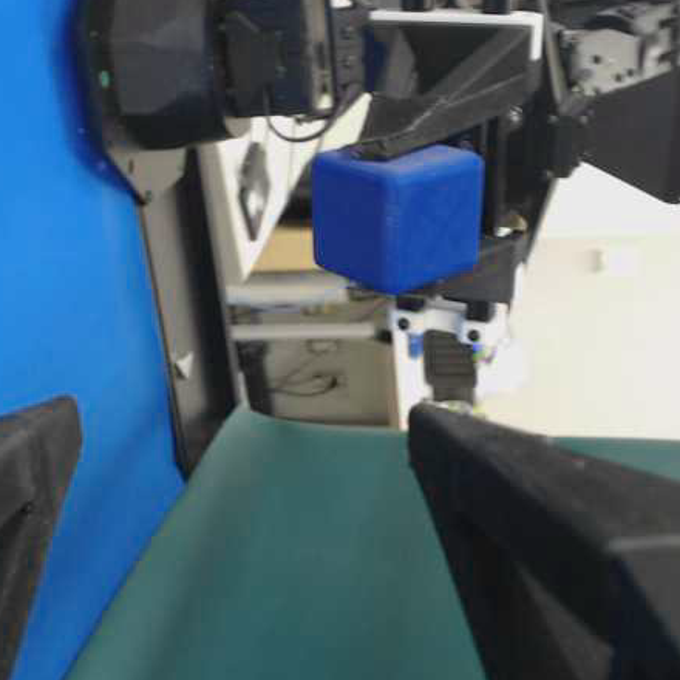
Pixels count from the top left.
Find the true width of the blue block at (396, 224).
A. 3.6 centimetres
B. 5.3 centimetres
B
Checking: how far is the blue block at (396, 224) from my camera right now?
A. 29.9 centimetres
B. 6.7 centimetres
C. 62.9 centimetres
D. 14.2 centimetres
A
